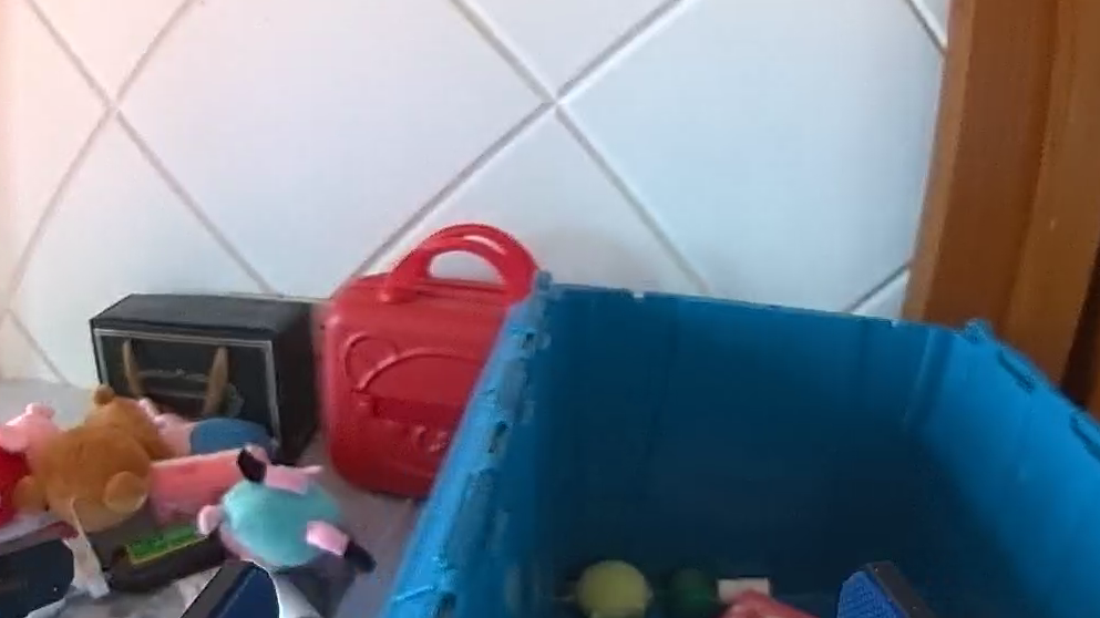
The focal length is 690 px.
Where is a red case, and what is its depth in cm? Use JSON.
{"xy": [409, 337], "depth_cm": 64.0}
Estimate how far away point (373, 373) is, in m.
0.657
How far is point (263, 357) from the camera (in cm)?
69.7
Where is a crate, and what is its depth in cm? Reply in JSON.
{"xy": [661, 432], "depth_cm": 57.0}
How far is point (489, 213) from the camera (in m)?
0.751
